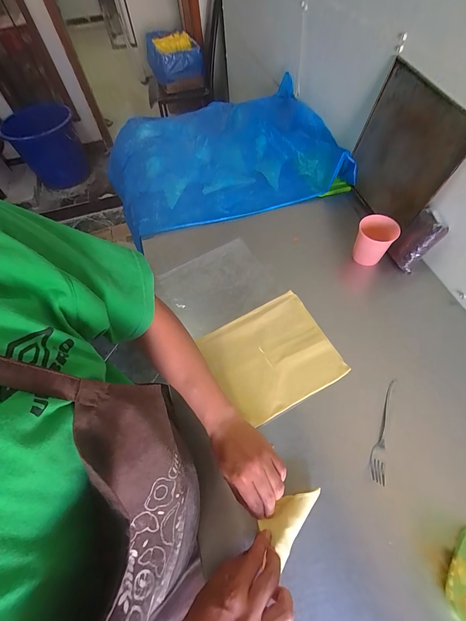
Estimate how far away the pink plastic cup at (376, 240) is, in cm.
61.4
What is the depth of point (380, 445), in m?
0.45
